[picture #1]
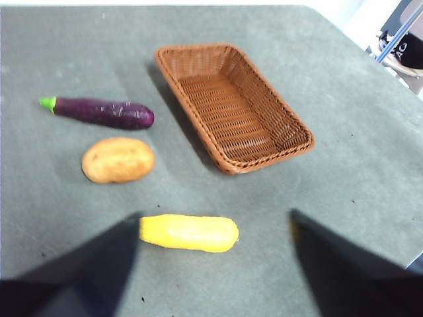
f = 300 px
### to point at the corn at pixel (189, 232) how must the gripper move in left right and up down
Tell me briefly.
3.2 centimetres left and 14.2 centimetres down to line up with the corn at pixel (189, 232).

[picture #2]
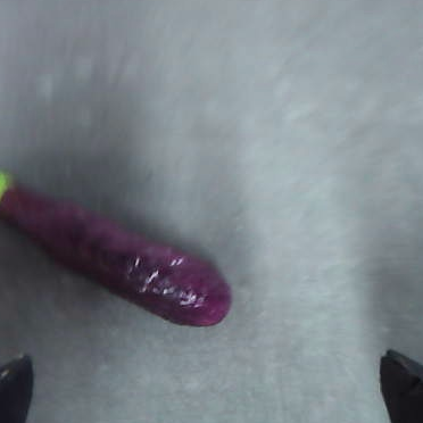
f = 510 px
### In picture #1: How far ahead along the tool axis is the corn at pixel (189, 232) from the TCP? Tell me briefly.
19.8 centimetres ahead.

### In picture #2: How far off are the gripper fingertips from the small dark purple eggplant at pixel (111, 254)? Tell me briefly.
That's about 18.4 centimetres.

